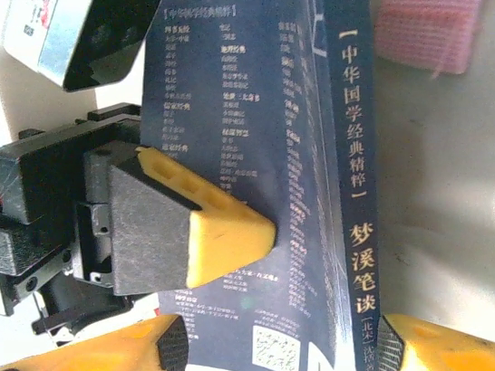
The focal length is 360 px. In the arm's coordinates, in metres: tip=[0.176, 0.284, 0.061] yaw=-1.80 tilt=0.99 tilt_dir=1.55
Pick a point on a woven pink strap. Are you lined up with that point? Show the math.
Woven pink strap: pixel (429, 13)
Where the gripper would land if lowered vertically: (408, 254)
Error right in the picture ≈ -0.012 m (measured in the arm's xy plane; from this camera angle, the point appears right of the landing spot)
Error up in the picture ≈ 0.069 m
Picture right, in the arm's axes = (cos(yaw), sin(yaw)) = (cos(-1.80), sin(-1.80)) = (-0.227, -0.974)
Picture up, in the arm's axes = (-sin(yaw), cos(yaw)) = (0.974, -0.227)
Move = error right * picture right + error up * picture up = -0.012 * (-0.227, -0.974) + 0.069 * (0.974, -0.227) = (0.070, -0.004) m
New position = tip + move = (0.176, 0.284) + (0.070, -0.004) = (0.246, 0.280) m
Length of the move = sqrt(0.070^2 + (-0.004)^2) = 0.070 m
Lined up (within 0.02 m)? 0.070 >= 0.02, so no
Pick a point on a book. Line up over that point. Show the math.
Book: pixel (257, 99)
Where the gripper would land if lowered vertically: (408, 254)
Error right in the picture ≈ -0.066 m
Error up in the picture ≈ 0.035 m
Picture right, in the arm's axes = (cos(yaw), sin(yaw)) = (cos(-1.80), sin(-1.80)) = (-0.227, -0.974)
Picture up, in the arm's axes = (-sin(yaw), cos(yaw)) = (0.974, -0.227)
Move = error right * picture right + error up * picture up = -0.066 * (-0.227, -0.974) + 0.035 * (0.974, -0.227) = (0.049, 0.056) m
New position = tip + move = (0.176, 0.284) + (0.049, 0.056) = (0.225, 0.340) m
Length of the move = sqrt(0.049^2 + 0.056^2) = 0.074 m
Lined up already (within 0.02 m)? 0.074 >= 0.02, so no
